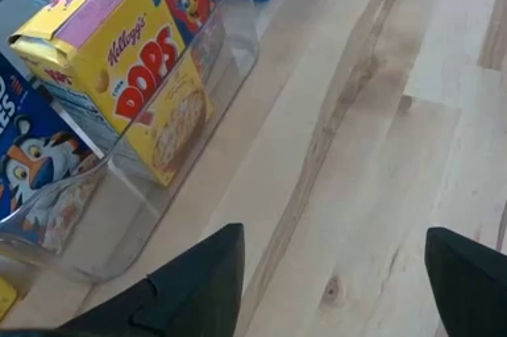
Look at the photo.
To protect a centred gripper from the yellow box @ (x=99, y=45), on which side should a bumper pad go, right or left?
Left.
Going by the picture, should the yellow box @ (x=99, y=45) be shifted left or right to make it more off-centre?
Left.
